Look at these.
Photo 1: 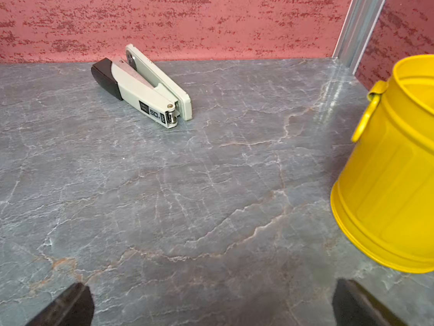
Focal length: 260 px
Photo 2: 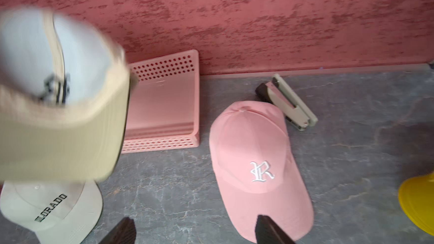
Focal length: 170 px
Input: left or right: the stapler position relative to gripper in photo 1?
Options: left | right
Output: left
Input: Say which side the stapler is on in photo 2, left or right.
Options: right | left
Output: right
